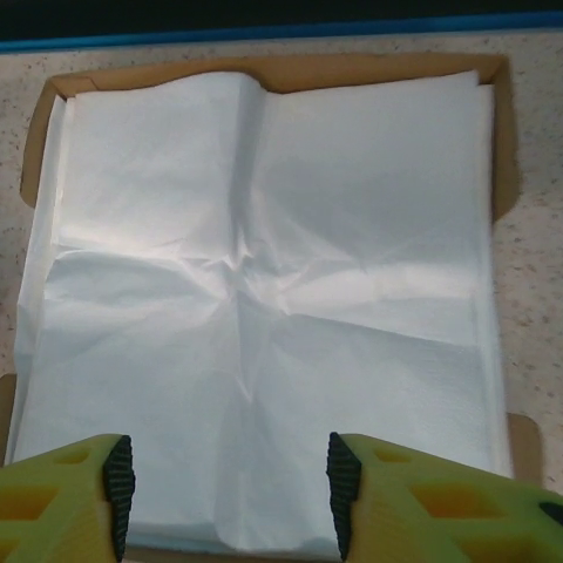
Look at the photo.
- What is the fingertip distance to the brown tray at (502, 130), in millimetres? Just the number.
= 180
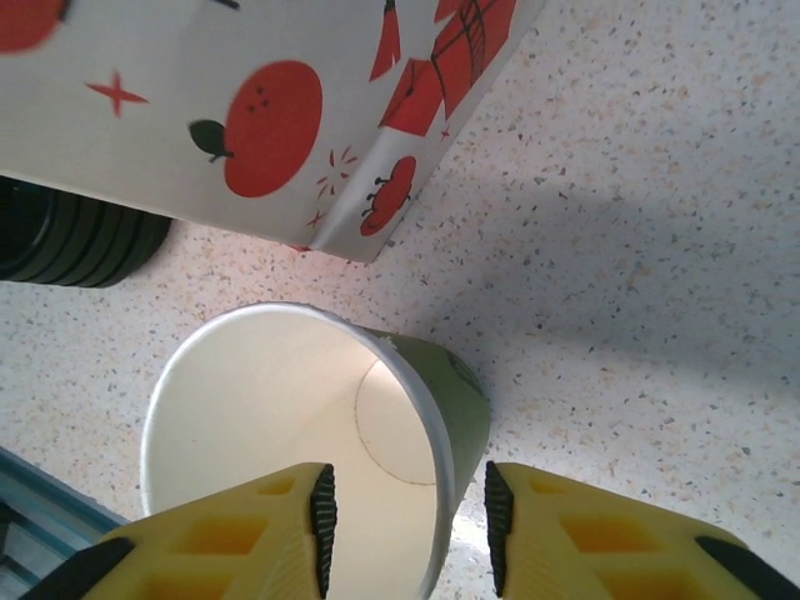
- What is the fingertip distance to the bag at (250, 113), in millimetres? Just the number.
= 92
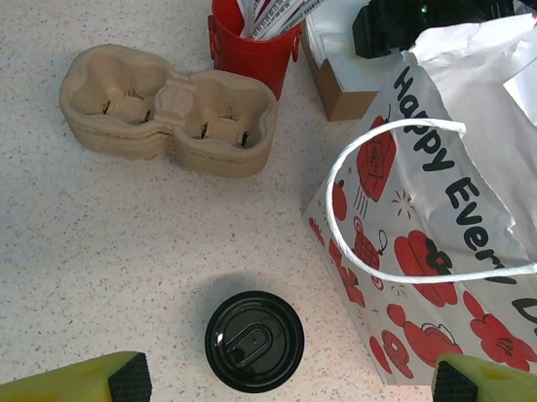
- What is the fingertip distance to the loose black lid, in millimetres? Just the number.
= 272
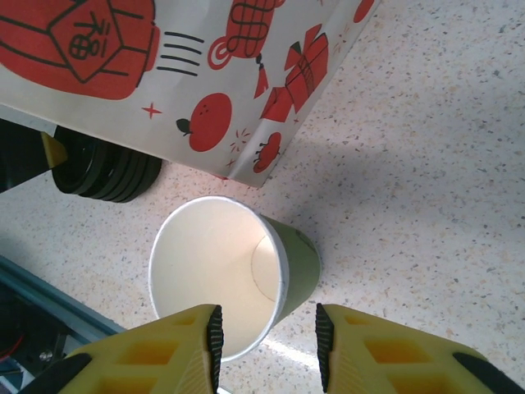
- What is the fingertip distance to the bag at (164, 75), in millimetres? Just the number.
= 119
